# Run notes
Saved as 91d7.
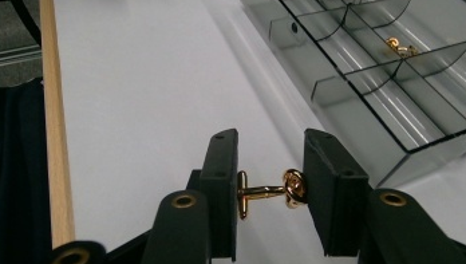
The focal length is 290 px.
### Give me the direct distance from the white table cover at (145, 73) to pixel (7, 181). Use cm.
13.0 centimetres

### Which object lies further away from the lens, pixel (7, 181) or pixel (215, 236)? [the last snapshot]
pixel (7, 181)

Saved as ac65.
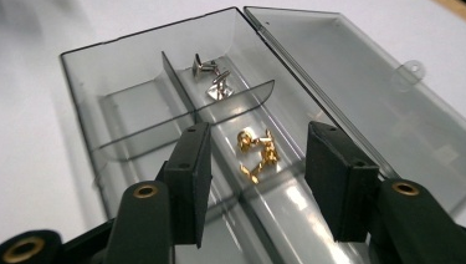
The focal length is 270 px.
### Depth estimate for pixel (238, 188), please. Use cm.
16.8 centimetres

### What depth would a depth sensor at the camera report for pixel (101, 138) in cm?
18.4 centimetres

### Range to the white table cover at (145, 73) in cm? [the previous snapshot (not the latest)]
19.6 centimetres

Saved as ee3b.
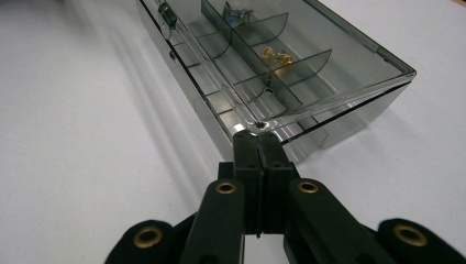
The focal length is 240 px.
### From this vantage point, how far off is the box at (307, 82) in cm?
20.1 centimetres

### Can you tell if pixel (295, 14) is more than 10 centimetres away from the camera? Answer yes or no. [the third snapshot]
yes

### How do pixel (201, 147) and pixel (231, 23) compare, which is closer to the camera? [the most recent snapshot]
pixel (201, 147)

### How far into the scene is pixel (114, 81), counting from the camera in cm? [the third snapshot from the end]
19.1 centimetres

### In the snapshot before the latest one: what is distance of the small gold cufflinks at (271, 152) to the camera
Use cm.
17.5 centimetres

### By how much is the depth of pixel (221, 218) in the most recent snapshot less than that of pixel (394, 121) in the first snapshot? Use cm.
11.4 centimetres

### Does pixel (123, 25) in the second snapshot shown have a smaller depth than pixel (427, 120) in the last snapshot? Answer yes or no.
no

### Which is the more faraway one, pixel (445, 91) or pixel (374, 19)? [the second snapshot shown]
pixel (374, 19)

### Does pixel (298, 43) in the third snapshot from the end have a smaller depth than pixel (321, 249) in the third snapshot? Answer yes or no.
no

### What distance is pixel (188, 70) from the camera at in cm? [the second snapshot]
21.8 centimetres

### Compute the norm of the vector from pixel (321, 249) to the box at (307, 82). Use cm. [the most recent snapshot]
16.9 centimetres

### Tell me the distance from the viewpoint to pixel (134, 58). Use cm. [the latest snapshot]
21.1 centimetres

